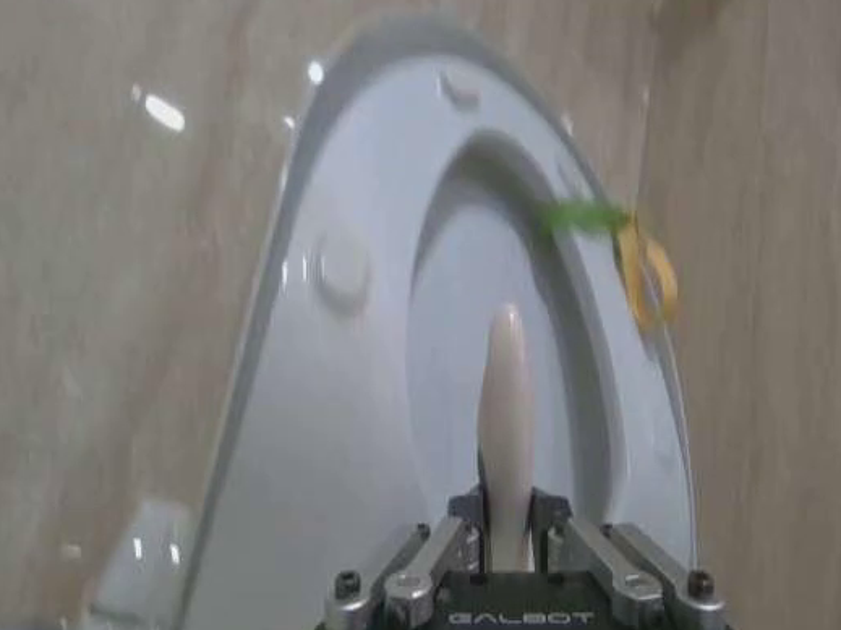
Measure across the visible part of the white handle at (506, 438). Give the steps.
Actual size ≈ 2.0 cm
Edge pixels: (478, 438), (532, 438)
Size in the image = 532 - 478 = 54 px
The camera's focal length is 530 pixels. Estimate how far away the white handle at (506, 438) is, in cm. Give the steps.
Depth = focal length · actual size / size in the image = 530 · 2.0 / 54 = 19.6 cm
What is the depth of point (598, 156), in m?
1.004
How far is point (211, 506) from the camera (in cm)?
25.3
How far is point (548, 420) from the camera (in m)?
0.475
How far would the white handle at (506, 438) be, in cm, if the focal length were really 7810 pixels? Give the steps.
Depth = focal length · actual size / size in the image = 7810 · 2.0 / 54 = 289.3 cm
